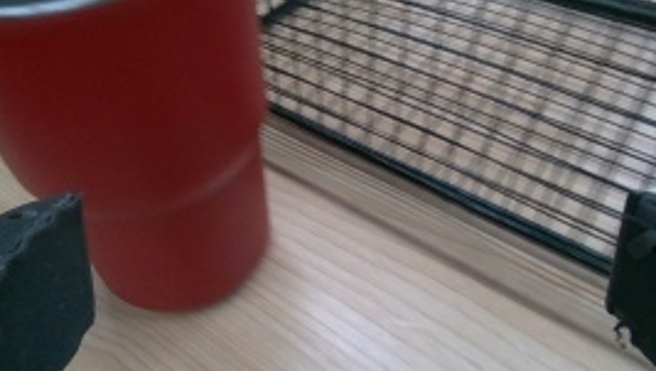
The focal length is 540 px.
If I'm looking through this camera, how far away is the red cup seen at <97, 92>? Use m. Format: JSON
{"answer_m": 0.114}
